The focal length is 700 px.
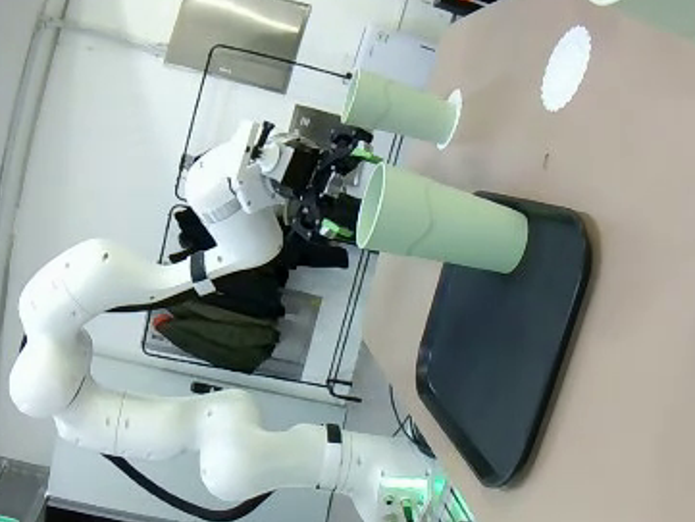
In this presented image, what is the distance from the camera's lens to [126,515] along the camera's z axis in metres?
4.472

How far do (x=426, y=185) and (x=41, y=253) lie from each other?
13.848ft

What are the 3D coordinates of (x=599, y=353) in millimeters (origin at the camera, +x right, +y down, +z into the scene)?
(195, 68, 512)

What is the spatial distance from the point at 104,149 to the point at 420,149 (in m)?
3.573

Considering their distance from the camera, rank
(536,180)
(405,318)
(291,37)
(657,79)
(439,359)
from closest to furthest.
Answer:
(657,79) < (536,180) < (439,359) < (405,318) < (291,37)

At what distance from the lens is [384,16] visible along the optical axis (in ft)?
14.265

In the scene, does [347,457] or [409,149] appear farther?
[409,149]

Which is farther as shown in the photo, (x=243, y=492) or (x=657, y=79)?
(x=243, y=492)

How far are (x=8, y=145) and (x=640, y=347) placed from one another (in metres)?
4.249

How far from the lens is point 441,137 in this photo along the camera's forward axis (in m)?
1.053

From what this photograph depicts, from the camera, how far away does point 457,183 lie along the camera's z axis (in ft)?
3.091

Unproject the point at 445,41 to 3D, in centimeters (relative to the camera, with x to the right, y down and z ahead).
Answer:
(16.9, -39.1, 118.8)

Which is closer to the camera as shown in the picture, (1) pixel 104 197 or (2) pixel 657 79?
(2) pixel 657 79

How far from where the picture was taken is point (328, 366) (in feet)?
15.382

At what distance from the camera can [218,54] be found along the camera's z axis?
428.7 centimetres

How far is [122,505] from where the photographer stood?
4.467 meters

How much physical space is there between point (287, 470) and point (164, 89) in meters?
3.675

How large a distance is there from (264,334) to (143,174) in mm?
1294

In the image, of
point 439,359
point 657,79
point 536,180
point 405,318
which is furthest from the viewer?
point 405,318

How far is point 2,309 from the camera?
4319mm

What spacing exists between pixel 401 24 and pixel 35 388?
12.773ft

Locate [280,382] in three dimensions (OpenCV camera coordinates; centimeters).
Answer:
(-45.4, 80.4, 459.9)

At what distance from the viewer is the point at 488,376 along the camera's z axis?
0.693m
